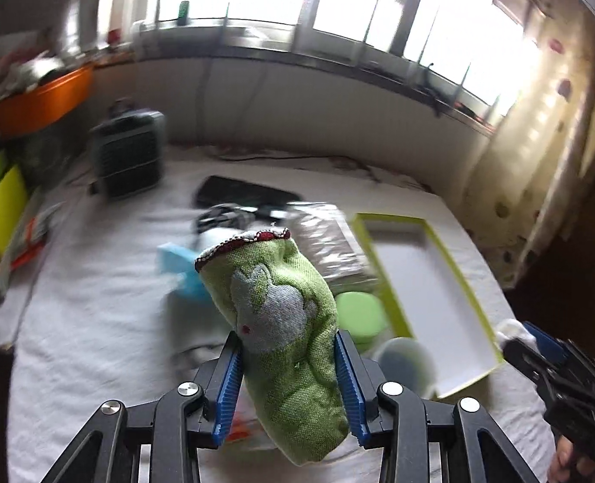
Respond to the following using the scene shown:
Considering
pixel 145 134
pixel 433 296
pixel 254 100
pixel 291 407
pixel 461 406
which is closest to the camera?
pixel 461 406

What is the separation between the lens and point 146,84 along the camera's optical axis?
16.25 inches

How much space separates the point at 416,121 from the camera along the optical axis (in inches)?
21.98

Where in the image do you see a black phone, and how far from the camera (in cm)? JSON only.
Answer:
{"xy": [241, 193], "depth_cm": 40.3}

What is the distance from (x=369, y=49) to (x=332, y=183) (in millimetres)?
343

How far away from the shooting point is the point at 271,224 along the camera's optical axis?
0.374 m

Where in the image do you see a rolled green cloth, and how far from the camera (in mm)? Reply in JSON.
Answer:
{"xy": [284, 335], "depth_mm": 100}

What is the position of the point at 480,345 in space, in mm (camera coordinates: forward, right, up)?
(294, 265, -140)

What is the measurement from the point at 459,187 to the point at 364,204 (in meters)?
0.403

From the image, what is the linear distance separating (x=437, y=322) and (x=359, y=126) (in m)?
0.448

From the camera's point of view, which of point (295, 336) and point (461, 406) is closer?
point (461, 406)

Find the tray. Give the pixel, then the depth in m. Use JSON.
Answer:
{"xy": [457, 273], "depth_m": 0.359}

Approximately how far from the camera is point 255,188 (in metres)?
0.419

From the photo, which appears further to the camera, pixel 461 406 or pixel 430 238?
pixel 430 238

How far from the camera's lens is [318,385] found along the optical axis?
0.098m

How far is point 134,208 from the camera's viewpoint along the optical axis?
0.343m

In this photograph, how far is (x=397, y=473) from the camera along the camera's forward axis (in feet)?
0.132

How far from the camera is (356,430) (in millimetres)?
67

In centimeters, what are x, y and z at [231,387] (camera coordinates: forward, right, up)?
(8.2, -2.3, -5.1)

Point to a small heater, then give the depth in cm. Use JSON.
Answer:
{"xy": [128, 157], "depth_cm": 30.9}

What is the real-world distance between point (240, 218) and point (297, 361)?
0.240m

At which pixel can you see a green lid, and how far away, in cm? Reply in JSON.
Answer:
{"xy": [359, 315], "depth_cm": 23.2}
